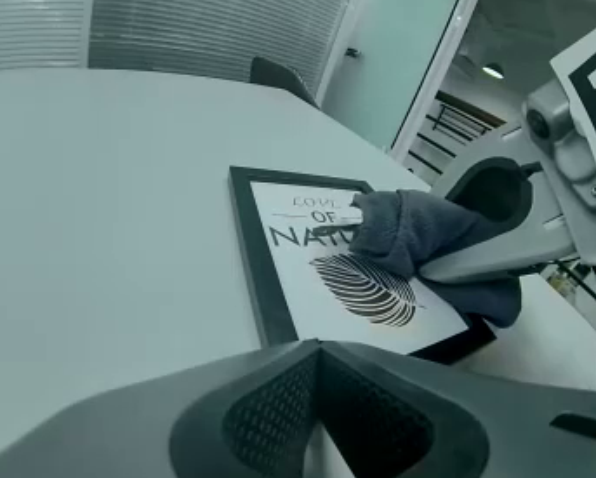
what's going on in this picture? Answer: a robot gripper is holding a dark grey cloth against a black-framed print lying on a white table, with another gripper in the foreground.
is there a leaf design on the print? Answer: yes, there's a black leaf design on it.
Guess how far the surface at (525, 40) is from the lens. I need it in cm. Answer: 219.4 cm
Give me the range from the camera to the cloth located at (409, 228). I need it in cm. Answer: 14.5 cm
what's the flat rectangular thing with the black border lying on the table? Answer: it's a framed print.
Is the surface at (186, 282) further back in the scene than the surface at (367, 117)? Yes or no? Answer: no
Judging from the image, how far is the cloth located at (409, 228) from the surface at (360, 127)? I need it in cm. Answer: 224.4 cm
